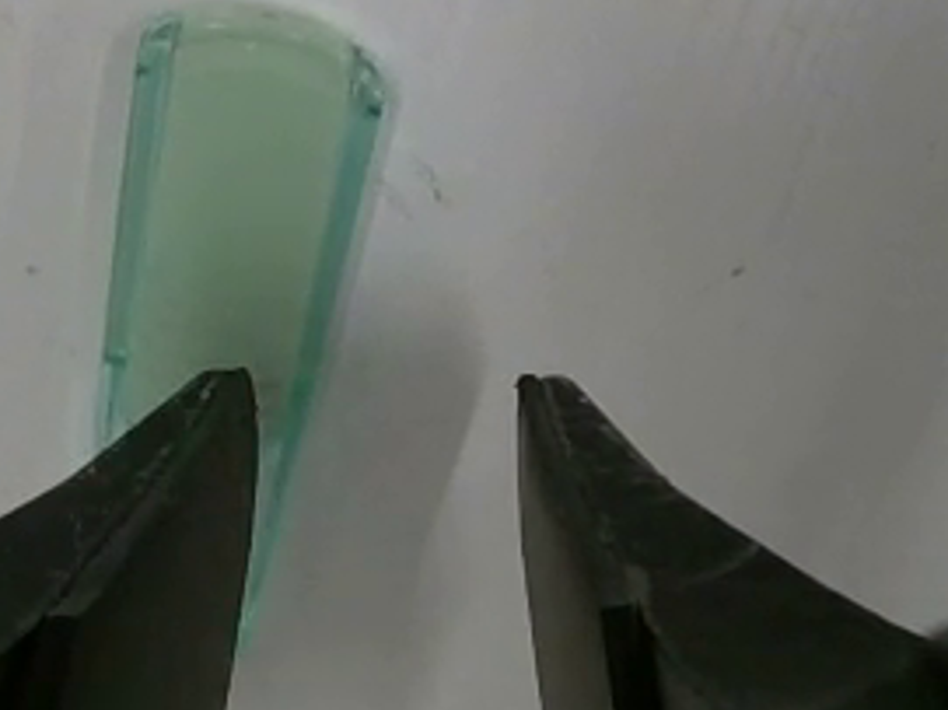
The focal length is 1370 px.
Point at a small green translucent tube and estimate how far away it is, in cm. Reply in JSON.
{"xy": [260, 110], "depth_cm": 15.9}
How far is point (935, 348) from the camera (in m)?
0.171
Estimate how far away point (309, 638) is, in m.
0.181
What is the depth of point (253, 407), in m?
0.157
